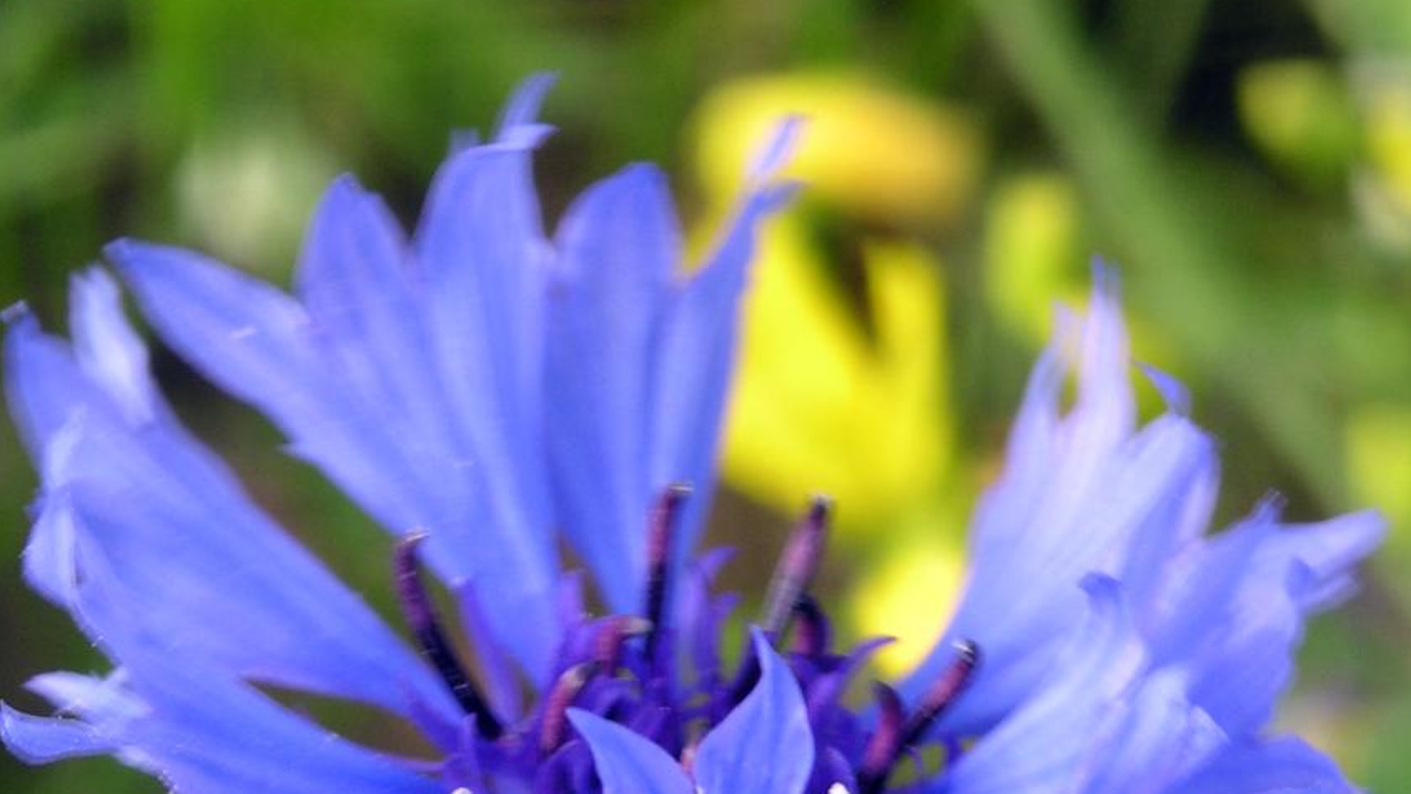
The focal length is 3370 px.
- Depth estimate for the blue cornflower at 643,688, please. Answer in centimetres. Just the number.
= 9.7
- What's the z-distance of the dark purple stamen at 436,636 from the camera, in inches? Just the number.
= 3.8
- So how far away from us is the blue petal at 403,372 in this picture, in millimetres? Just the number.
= 97
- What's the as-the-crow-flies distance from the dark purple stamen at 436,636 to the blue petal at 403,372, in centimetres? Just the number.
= 0.8
